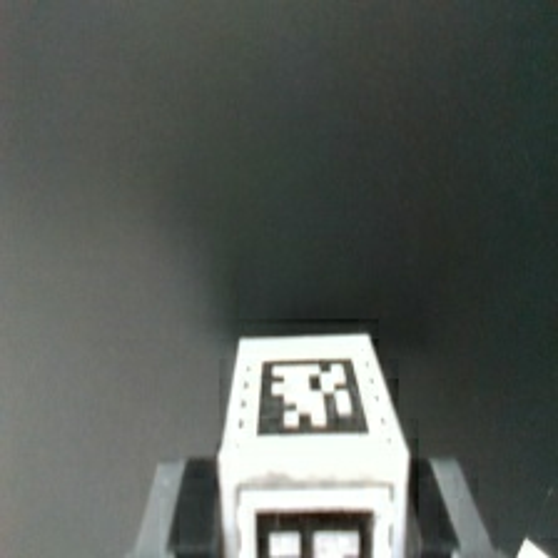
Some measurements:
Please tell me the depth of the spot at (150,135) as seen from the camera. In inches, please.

~3.9 inches

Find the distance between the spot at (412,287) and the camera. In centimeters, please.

~10.3 centimeters

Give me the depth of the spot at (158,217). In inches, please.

~4.0 inches

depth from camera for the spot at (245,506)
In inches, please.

~2.5 inches

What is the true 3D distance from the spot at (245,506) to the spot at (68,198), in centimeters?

~6.9 centimeters

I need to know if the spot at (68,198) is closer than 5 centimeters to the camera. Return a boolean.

false

